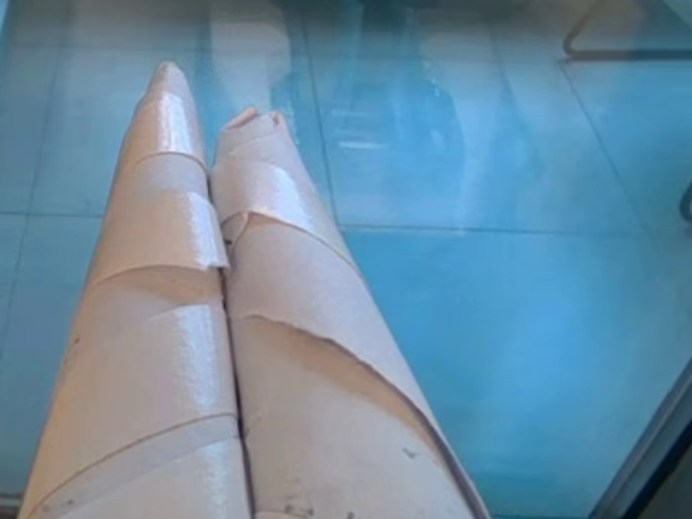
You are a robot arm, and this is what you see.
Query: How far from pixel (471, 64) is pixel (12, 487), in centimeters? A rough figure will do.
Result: A string stretched from pixel (12, 487) to pixel (471, 64) would measure 79 centimetres.
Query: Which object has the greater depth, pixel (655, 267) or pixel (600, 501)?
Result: Between pixel (655, 267) and pixel (600, 501), the object deeper in the scene is pixel (600, 501).
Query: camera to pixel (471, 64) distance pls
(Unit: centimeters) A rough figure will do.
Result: In this image, the depth of pixel (471, 64) is roughly 73 centimetres.
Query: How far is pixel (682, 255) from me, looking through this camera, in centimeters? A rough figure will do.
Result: The depth of pixel (682, 255) is 91 centimetres.
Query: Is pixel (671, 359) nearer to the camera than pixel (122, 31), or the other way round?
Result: Depth-wise, of pixel (122, 31) and pixel (671, 359), the nearer is pixel (122, 31).
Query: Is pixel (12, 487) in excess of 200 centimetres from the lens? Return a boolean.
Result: false
